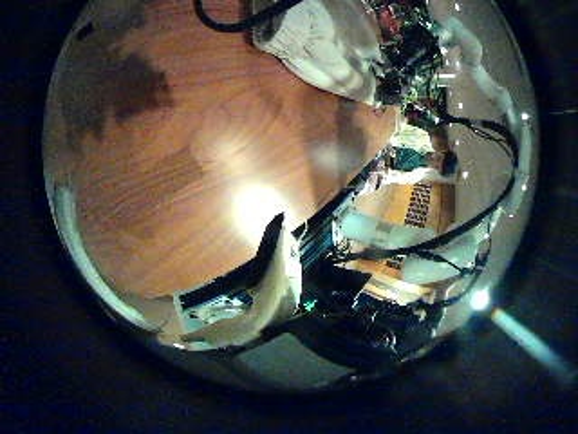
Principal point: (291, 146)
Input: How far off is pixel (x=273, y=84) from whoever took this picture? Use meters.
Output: around 0.157 metres
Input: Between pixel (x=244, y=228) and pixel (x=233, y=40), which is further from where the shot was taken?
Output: pixel (x=244, y=228)
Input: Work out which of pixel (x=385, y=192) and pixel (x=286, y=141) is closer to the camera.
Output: pixel (x=286, y=141)
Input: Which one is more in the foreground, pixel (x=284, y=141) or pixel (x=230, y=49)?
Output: pixel (x=230, y=49)
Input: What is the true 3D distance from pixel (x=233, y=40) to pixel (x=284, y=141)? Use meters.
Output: around 0.135 metres
